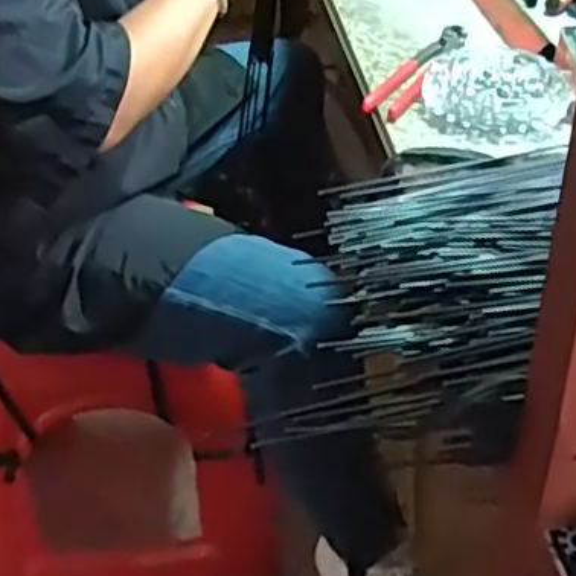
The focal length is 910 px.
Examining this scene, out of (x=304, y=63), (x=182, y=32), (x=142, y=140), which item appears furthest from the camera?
(x=304, y=63)

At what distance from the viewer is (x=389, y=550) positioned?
1.070 meters

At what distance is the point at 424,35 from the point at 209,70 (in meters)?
0.353

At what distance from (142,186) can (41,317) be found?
0.167 meters

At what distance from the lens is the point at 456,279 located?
55.8cm

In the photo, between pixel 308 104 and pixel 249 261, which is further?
pixel 308 104

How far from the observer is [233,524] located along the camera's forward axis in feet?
4.052

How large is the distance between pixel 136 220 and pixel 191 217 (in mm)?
54

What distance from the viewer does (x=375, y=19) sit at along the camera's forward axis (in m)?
1.008

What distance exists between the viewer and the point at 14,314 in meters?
0.951

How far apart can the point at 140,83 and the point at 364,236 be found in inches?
11.35

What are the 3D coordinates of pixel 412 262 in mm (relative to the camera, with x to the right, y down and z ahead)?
(80, -17, 581)

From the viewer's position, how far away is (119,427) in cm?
146.2

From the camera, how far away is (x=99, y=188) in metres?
0.887

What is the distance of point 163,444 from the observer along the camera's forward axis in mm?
1487

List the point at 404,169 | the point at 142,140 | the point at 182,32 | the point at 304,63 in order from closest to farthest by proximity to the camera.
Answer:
the point at 404,169
the point at 182,32
the point at 142,140
the point at 304,63

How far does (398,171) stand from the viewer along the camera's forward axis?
29.21 inches

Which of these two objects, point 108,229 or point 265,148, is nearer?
point 108,229

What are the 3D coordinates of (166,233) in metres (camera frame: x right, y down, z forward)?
(-0.118, -0.053, 0.886)

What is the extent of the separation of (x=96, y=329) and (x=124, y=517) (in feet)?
2.158

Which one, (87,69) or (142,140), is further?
(142,140)

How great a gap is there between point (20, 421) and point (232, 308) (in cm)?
37.7

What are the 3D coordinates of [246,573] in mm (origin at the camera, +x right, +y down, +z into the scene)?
(-56, 384, 1269)
